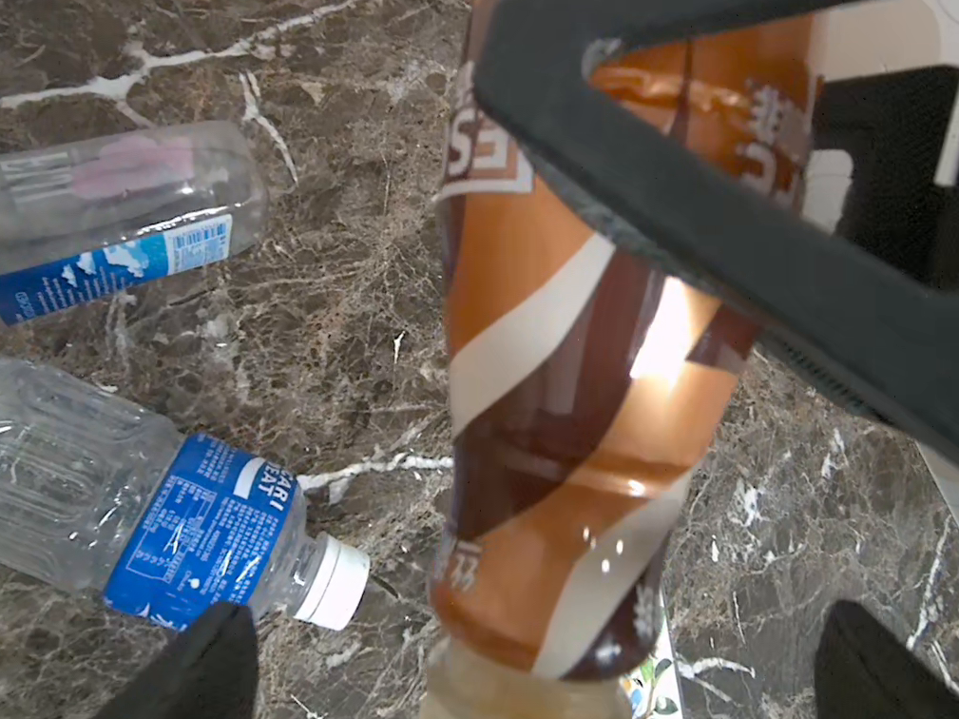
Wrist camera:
In a frame centered on the blue-capped bottle seen at (11, 237) with image x pointing right, is the x coordinate of the white cap seen at (335, 593) positive or negative?
A. positive
B. negative
A.
Which direction, right or left, is a sideways-moving arm going if it passes over the blue-capped bottle seen at (11, 237) before the white cap seen at (335, 593)?
A. right
B. left
A.
